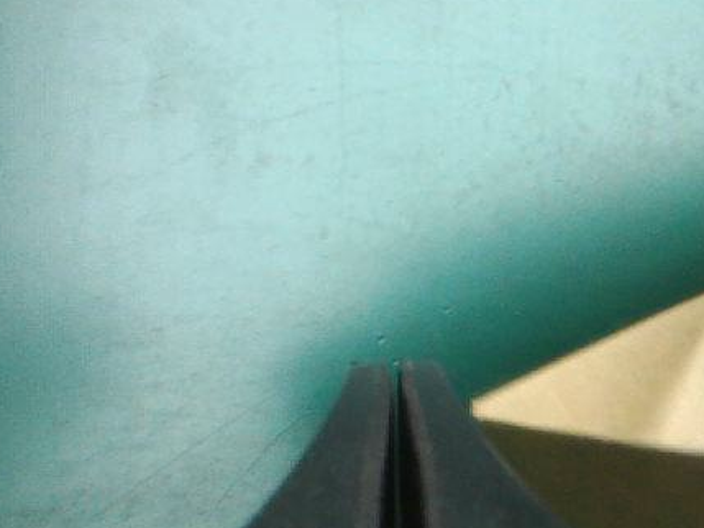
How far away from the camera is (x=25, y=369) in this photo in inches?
9.89

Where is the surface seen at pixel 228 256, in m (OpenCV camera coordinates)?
(-0.041, -0.003, 0.276)

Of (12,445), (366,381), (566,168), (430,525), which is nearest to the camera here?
(430,525)

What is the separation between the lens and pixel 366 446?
0.093 meters

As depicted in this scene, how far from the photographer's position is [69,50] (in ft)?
0.843

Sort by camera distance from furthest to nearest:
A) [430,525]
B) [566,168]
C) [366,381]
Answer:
[566,168], [366,381], [430,525]

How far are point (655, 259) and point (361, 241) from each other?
138 millimetres

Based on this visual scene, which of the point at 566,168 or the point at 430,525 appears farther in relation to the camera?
the point at 566,168

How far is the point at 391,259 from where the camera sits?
0.299 m

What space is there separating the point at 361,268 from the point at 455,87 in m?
0.081

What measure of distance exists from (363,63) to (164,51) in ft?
0.235

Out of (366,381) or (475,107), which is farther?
(475,107)

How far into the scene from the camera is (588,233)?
0.334 m

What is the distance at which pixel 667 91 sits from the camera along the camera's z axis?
0.351 meters

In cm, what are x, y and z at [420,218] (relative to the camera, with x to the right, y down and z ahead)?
(2.6, -1.7, 30.4)

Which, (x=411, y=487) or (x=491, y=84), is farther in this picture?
(x=491, y=84)

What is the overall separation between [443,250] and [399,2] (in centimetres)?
9.6

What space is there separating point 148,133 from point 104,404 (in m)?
0.087

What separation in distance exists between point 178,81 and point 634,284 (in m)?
0.204

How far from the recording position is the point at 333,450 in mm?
92

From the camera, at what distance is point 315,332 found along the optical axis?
0.943 ft

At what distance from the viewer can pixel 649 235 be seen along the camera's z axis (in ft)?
1.134

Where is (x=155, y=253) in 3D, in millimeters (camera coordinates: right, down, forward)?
(-64, -4, 266)
